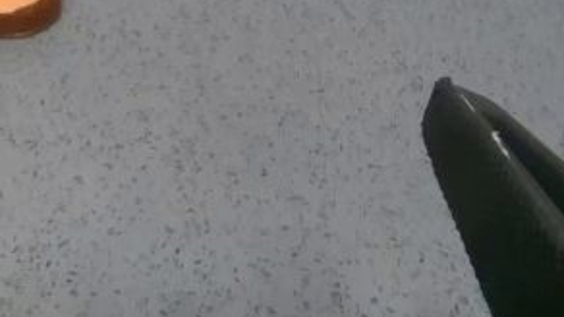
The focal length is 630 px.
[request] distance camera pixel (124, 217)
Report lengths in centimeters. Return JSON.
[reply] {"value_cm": 29.2}
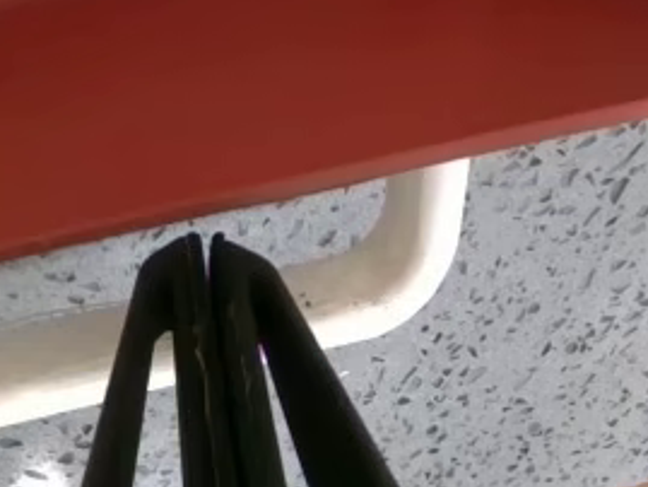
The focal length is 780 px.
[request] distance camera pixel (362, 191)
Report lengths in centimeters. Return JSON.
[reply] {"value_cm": 15.9}
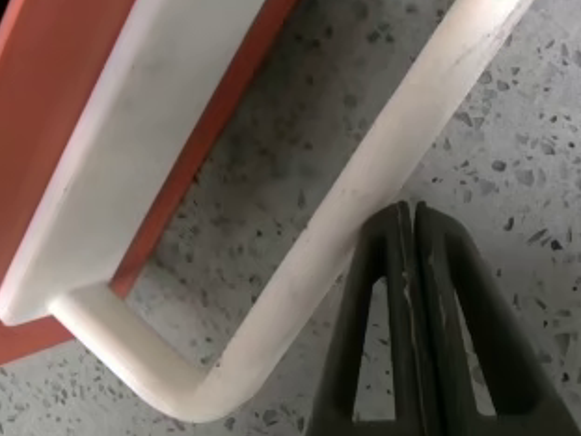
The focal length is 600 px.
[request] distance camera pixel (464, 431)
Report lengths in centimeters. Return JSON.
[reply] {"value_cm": 6.9}
